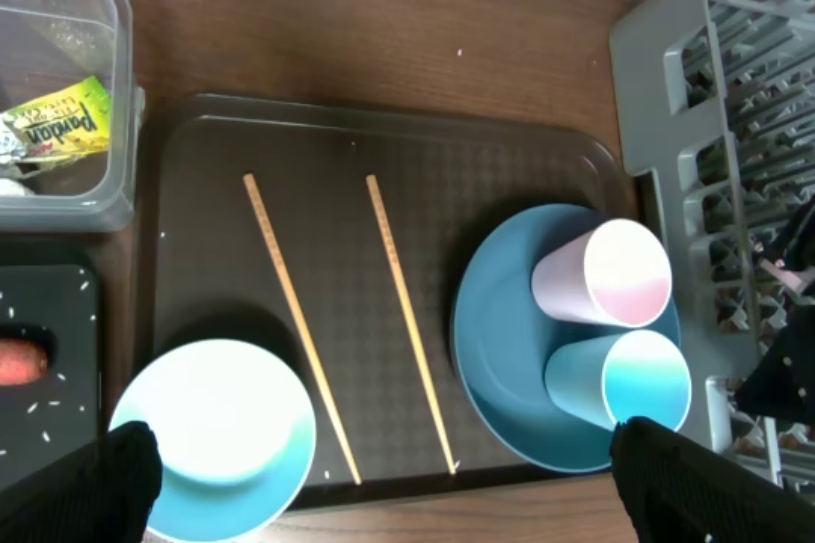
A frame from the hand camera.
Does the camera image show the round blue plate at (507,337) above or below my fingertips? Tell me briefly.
The round blue plate at (507,337) appears above the fingertips in the camera image.
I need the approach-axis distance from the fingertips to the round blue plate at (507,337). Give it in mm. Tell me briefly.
Something like 267 millimetres.
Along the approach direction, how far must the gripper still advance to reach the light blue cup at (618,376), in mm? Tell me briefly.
228 millimetres ahead.
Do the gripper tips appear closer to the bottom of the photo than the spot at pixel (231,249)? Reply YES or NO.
YES.
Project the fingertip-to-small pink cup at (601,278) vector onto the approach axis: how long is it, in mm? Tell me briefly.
254 millimetres ahead.
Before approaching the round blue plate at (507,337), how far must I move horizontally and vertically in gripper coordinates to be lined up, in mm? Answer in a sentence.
You'd move 103 millimetres to the right and 152 millimetres down.
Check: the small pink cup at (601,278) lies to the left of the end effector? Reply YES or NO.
NO
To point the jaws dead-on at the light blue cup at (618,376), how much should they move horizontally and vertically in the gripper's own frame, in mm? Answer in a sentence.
The sideways and vertical offset from the gripper's axis to the light blue cup at (618,376) is 179 millimetres to the right and 162 millimetres down.
